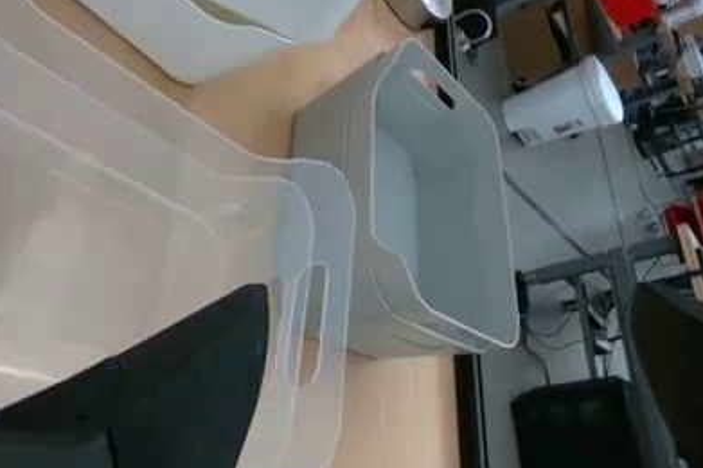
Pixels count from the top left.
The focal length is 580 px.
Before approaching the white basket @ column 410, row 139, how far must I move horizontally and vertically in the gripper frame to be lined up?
right 0.2 cm; down 6.6 cm

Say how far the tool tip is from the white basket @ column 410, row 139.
39.4 cm

